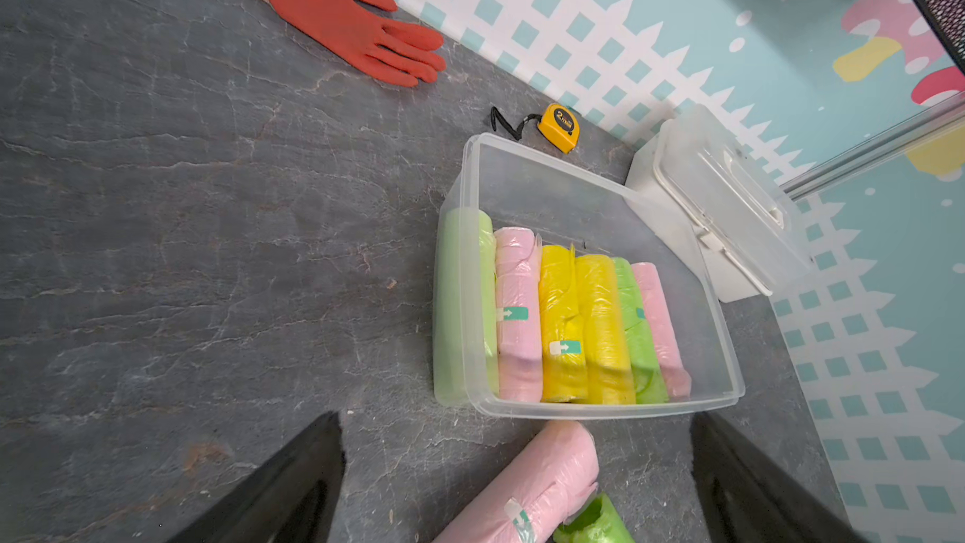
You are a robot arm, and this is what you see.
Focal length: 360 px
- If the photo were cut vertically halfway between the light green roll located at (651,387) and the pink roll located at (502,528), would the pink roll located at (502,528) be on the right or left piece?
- Left
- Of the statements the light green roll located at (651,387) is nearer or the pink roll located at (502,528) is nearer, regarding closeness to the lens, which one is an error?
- The light green roll is nearer
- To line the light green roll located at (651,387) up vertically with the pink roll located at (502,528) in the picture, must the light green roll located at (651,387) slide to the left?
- Yes
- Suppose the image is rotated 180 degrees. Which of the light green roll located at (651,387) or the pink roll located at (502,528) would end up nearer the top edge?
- The pink roll
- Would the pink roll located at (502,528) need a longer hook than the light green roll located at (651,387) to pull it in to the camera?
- No
